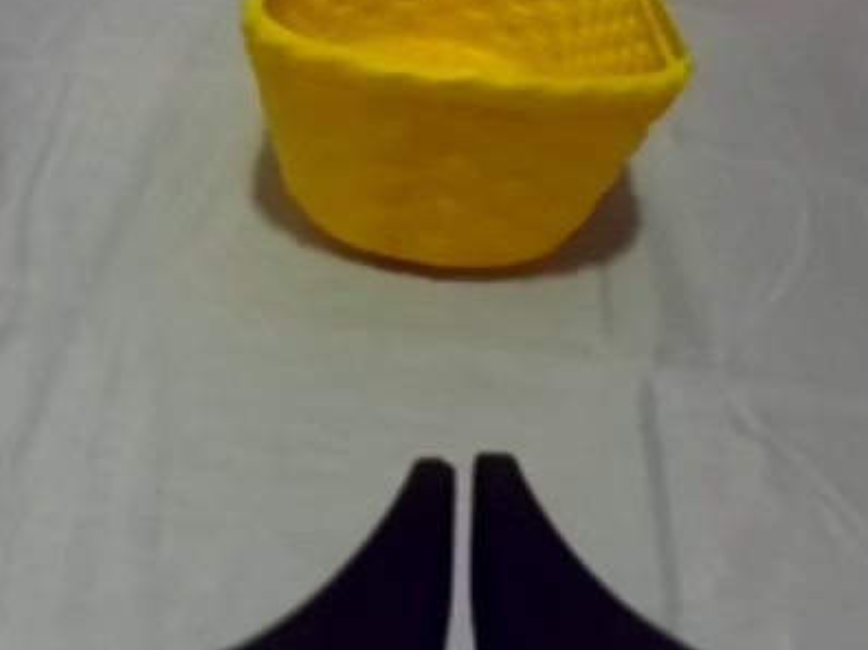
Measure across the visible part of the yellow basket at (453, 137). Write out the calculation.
Physical size: about 15.9 cm
Edges: (260, 91), (677, 91)
Apparent size = 677 - 260 = 417 px
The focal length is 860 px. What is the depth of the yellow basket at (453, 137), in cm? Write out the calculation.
Depth = focal length * physical size / apparent size = 860 * 15.9 / 417 = 32.8 cm
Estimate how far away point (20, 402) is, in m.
0.284
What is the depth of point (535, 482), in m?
0.307
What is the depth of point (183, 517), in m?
0.271
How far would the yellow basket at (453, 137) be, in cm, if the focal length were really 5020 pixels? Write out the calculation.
Depth = focal length * physical size / apparent size = 5020 * 15.9 / 417 = 191.4 cm
